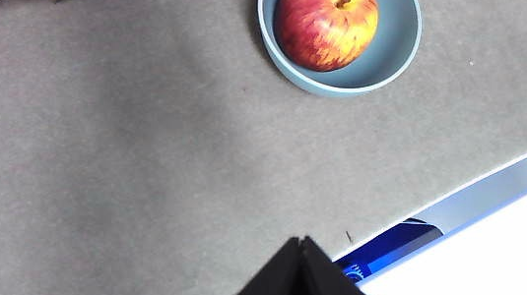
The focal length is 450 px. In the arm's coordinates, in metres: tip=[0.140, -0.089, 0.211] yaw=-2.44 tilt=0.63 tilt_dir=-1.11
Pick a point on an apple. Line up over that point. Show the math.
Apple: at (327, 15)
Spot straight below the gripper: (253, 274)
Gap right in the picture ≈ 0.043 m
Gap up in the picture ≈ 0.170 m
Picture right, in the arm's axes = (cos(yaw), sin(yaw)) = (cos(-2.44), sin(-2.44)) = (-0.764, -0.645)
Picture up, in the arm's axes = (-sin(yaw), cos(yaw)) = (0.645, -0.764)
Move = gap right × picture right + gap up × picture up = 0.043 × (-0.764, -0.645) + 0.170 × (0.645, -0.764) = (0.077, -0.158) m
Target = tip + move = (0.140, -0.089) + (0.077, -0.158) = (0.217, -0.247) m
Distance to move = √(0.077² + (-0.158)²) = 0.176 m
Already lined up (within 0.02 m)? 0.176 ≥ 0.02, so no
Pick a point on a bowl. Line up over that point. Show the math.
Bowl: at (396, 36)
Spot straight below the gripper: (253, 274)
Gap right in the picture ≈ 0.101 m
Gap up in the picture ≈ 0.172 m
Picture right, in the arm's axes = (cos(yaw), sin(yaw)) = (cos(-2.44), sin(-2.44)) = (-0.764, -0.645)
Picture up, in the arm's axes = (-sin(yaw), cos(yaw)) = (0.645, -0.764)
Move = gap right × picture right + gap up × picture up = 0.101 × (-0.764, -0.645) + 0.172 × (0.645, -0.764) = (0.034, -0.197) m
Target = tip + move = (0.140, -0.089) + (0.034, -0.197) = (0.174, -0.286) m
Distance to move = √(0.034² + (-0.197)²) = 0.200 m
Already lined up (within 0.02 m)? 0.200 ≥ 0.02, so no
